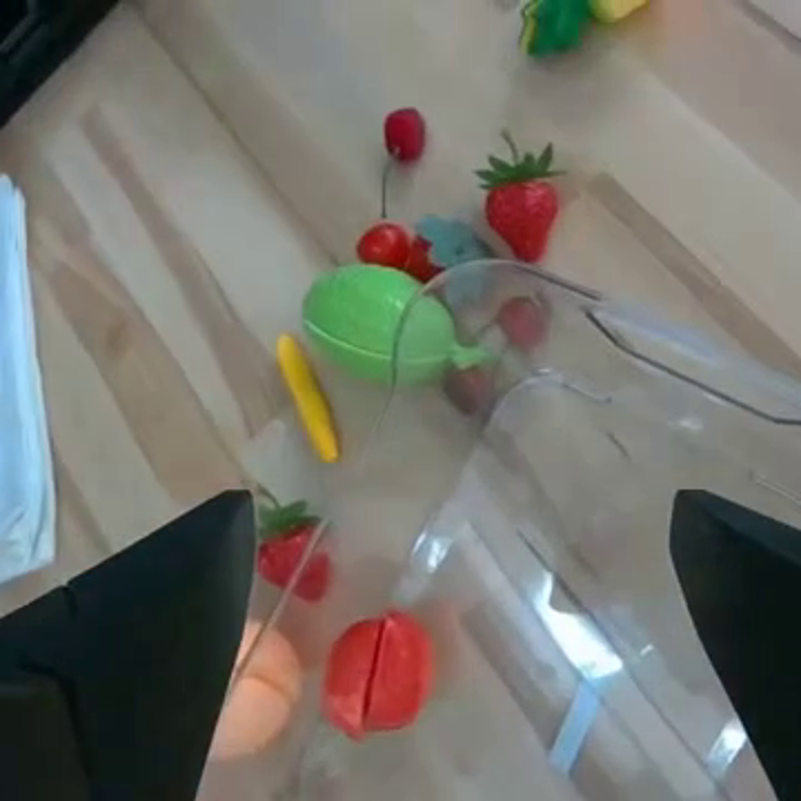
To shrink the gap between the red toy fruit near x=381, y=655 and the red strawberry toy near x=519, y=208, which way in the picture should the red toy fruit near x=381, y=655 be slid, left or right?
right
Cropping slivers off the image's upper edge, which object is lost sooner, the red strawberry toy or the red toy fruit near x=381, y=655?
the red strawberry toy
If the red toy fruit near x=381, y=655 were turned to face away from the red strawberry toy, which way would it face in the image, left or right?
left
